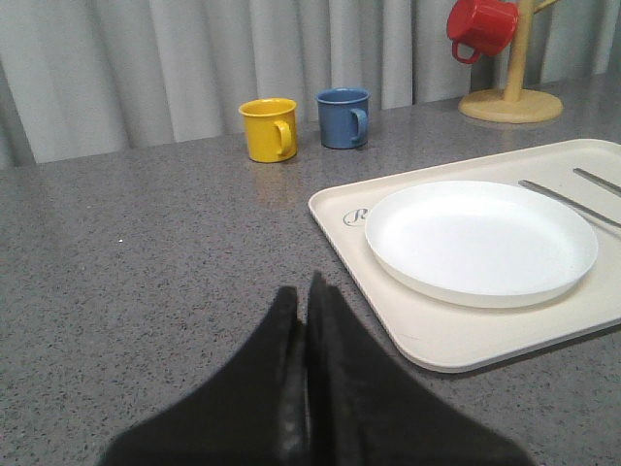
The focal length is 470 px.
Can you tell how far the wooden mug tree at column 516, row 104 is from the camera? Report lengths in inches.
around 29.1 in
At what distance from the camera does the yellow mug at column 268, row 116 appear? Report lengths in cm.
around 59.9 cm
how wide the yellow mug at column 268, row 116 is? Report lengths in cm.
around 6.6 cm
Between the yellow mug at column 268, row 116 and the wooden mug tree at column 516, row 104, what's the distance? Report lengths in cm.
around 39.9 cm
